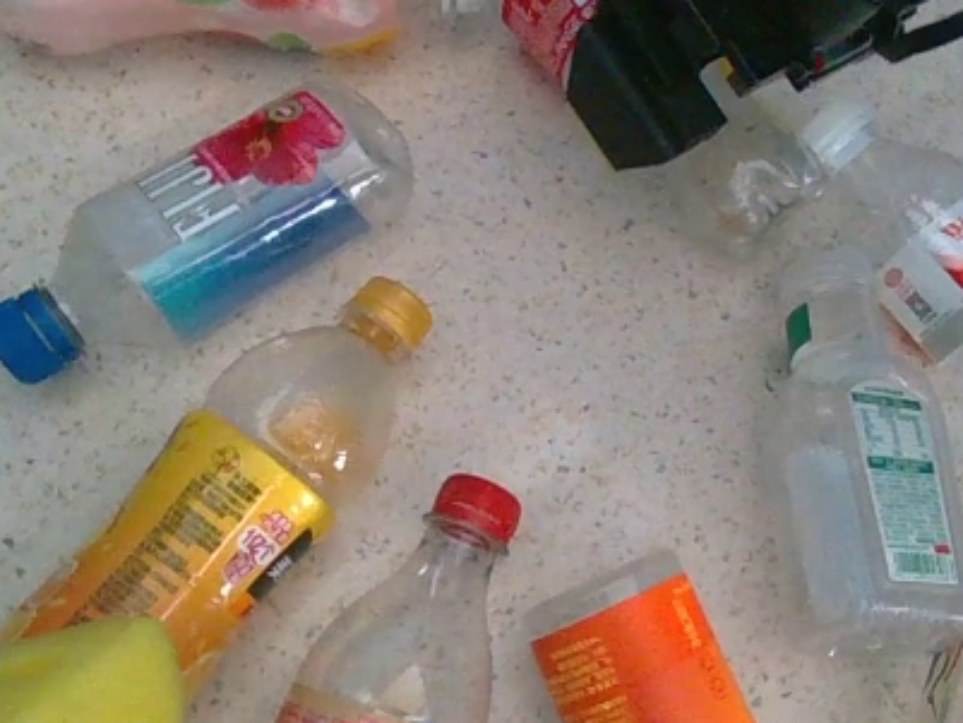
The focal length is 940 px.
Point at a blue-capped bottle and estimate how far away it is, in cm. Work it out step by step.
Position in the image: (171, 248)
Endpoints: (155, 166), (232, 310)
Apparent size = √((232 - 155)² + (310 - 166)²) = 163 px
Real size ≈ 5.9 cm
Distance = focal length × real size / apparent size = 940 × 5.9 / 163 = 34.0 cm
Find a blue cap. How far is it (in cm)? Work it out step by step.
Position in the image: (27, 330)
Endpoints: (6, 301), (57, 374)
Apparent size = √((57 - 6)² + (374 - 301)²) = 89 px
Real size ≈ 3.0 cm
Distance = focal length × real size / apparent size = 940 × 3.0 / 89 = 31.7 cm
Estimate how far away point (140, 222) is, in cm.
32.8
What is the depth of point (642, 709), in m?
0.28
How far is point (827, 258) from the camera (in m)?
0.40
